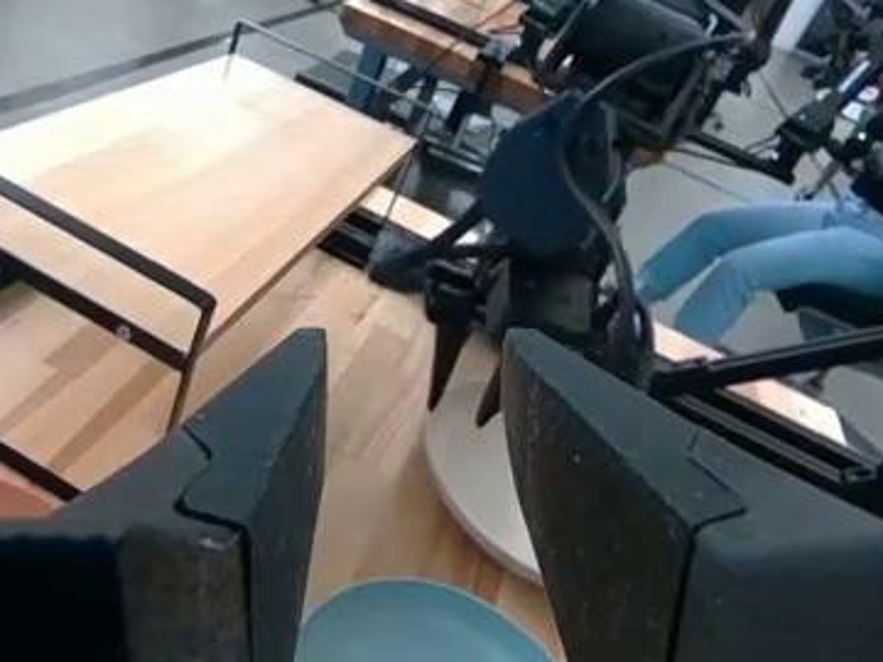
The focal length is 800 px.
how far forward must the claw go to be level with the teal plate near (388, 621)
A: 25.2 cm
B: 40.0 cm
Answer:
A: 25.2 cm
